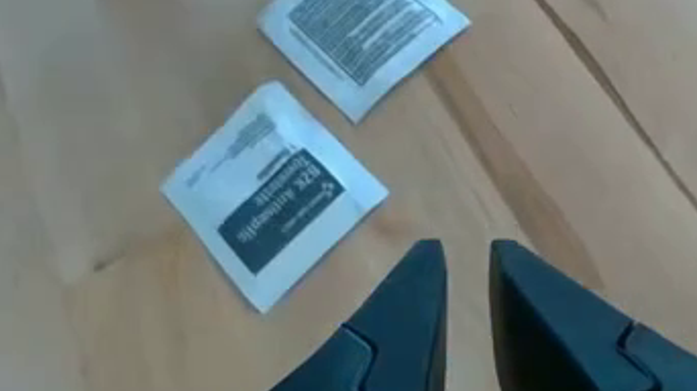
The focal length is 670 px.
grip width for the white printed packet located at (272, 190) (centimeters) ... 5.1
the white printed packet located at (272, 190) observed depth (centimeters) ... 20.4
